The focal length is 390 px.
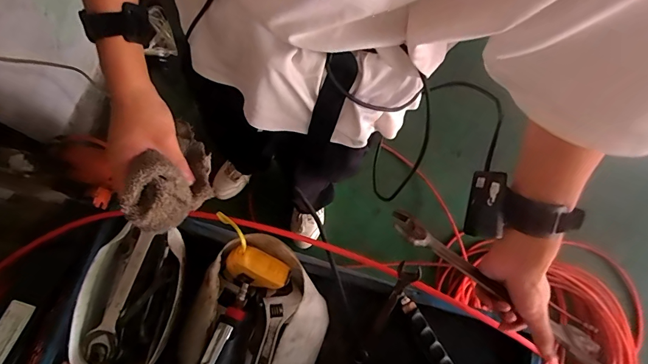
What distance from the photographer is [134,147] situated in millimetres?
366

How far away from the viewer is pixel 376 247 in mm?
1333

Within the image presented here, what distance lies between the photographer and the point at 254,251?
565mm

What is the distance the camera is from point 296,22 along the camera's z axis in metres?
0.358

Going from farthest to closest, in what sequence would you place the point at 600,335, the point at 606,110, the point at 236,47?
the point at 600,335 → the point at 236,47 → the point at 606,110

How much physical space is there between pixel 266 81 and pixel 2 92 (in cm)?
94.2

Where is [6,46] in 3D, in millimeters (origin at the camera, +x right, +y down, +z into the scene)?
(-846, -361, 953)

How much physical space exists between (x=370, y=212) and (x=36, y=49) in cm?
115.5

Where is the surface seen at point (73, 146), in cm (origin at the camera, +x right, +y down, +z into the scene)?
(-66.9, -9.4, 97.5)

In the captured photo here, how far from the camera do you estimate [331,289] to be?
656 millimetres

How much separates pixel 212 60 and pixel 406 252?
1013mm

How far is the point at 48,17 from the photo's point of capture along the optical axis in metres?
1.062

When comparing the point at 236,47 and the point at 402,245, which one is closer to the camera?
the point at 236,47

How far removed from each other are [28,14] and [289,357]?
3.748 ft

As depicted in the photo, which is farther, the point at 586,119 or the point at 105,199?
the point at 105,199

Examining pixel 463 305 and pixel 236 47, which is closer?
pixel 236 47

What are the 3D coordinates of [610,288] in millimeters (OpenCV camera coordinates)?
(942, 353, 1402)

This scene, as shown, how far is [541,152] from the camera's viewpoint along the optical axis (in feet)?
1.392

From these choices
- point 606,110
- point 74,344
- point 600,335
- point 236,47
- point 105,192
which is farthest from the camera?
point 600,335

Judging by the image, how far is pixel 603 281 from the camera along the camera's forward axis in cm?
141.2

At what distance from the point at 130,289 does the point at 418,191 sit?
1.050 meters

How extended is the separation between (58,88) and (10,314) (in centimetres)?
88.9

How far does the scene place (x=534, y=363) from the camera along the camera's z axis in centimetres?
59.4
